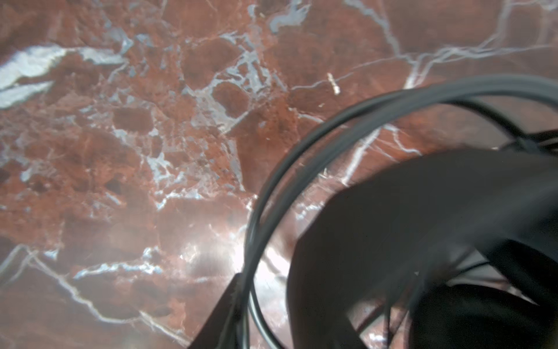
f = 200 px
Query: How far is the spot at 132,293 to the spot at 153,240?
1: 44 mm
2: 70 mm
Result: 1
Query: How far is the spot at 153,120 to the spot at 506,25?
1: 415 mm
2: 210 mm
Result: 2
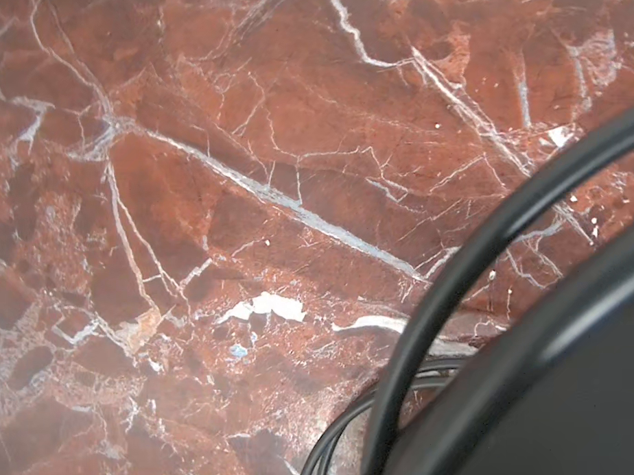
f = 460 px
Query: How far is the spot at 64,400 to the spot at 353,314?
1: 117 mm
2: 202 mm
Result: 2
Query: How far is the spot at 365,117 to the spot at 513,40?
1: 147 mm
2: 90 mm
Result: 2
